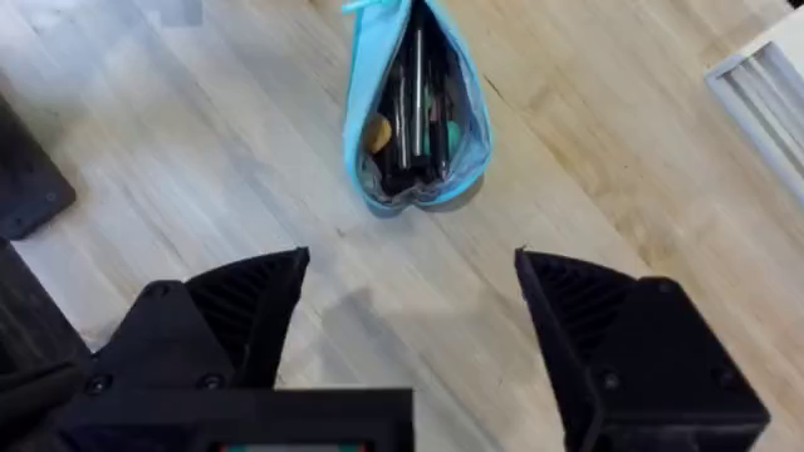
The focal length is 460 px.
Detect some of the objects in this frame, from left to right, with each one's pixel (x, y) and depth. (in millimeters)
- black plastic part: [33, 190]; 414 mm
- light blue pencil case: [381, 26]; 393 mm
- black pen: [401, 107]; 419 mm
- black pen: [420, 119]; 417 mm
- black pen: [439, 141]; 411 mm

